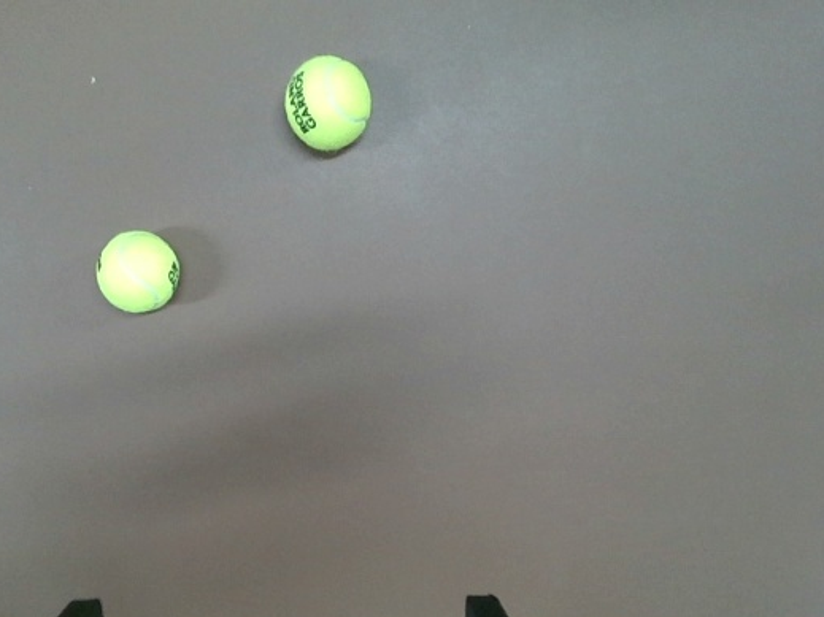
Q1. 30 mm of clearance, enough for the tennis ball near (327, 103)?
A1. no

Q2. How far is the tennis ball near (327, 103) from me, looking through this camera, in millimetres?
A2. roughly 460 mm

